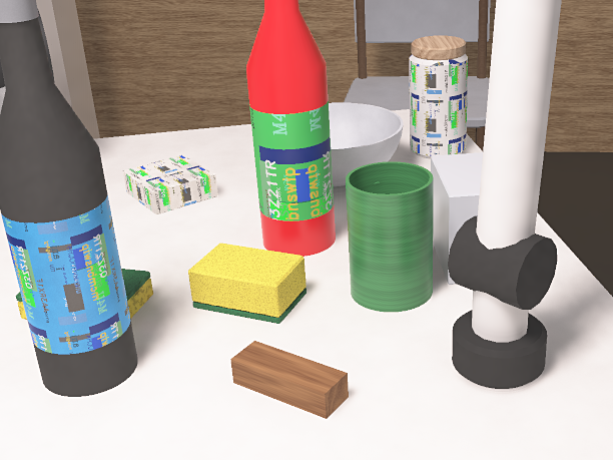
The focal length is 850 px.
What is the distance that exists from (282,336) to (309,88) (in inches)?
9.07

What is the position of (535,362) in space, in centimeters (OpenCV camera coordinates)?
(17.3, 10.0, 63.3)

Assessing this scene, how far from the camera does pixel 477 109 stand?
2388 mm

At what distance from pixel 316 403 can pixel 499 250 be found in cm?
17.4

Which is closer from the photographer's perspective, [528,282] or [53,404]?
[528,282]

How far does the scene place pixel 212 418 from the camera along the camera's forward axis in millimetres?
634

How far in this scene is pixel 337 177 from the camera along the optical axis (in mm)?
970

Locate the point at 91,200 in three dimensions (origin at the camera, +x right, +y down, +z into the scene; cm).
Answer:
(-15.4, -2.1, 61.7)

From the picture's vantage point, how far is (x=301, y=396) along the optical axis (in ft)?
2.06

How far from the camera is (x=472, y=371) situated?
64.0 cm

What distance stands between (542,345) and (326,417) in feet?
0.56

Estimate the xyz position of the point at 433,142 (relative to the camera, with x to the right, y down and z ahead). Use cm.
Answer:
(15.9, -10.9, 105.6)

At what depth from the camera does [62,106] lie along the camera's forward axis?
0.60 m

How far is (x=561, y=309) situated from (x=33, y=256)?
438mm

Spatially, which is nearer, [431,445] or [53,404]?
[431,445]

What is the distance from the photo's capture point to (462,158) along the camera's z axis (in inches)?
32.39

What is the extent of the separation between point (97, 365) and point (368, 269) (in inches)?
9.38

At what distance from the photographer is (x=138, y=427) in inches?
24.82

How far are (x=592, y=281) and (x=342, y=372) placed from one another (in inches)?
11.12

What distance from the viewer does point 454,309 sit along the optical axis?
2.452 feet
